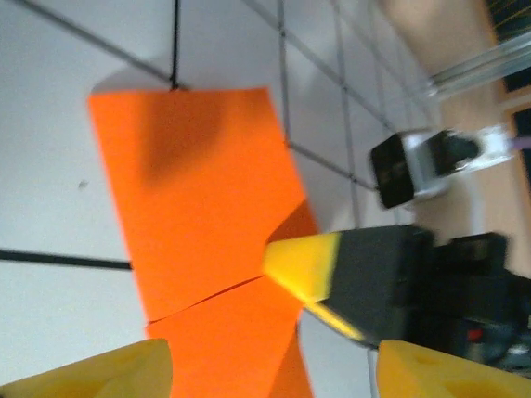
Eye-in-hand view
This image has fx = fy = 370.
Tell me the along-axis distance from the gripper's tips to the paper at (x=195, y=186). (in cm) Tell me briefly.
10.6 cm ahead.

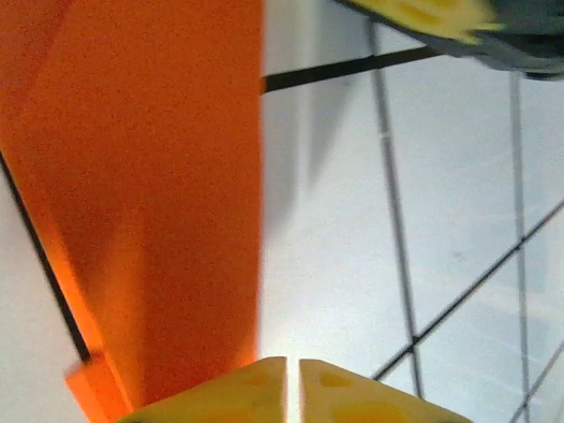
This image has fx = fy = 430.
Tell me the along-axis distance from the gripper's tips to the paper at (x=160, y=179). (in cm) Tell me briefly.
1.3 cm ahead.

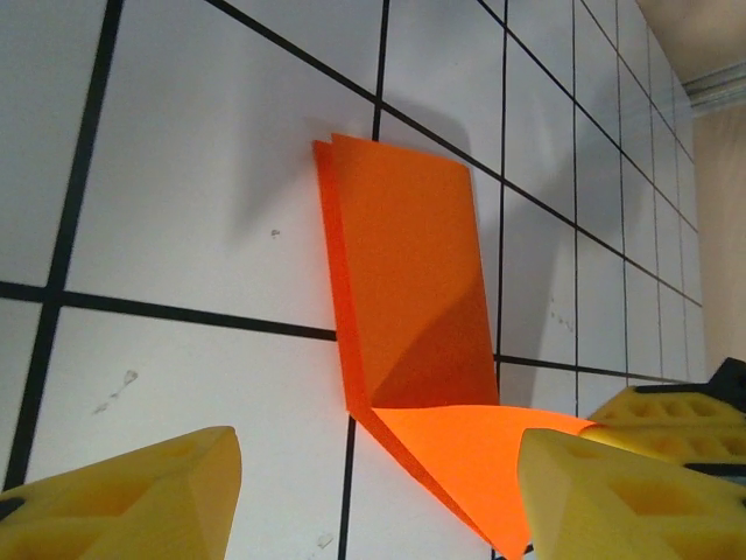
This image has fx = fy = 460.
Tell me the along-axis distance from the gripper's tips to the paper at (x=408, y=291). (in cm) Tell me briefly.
9.6 cm ahead.

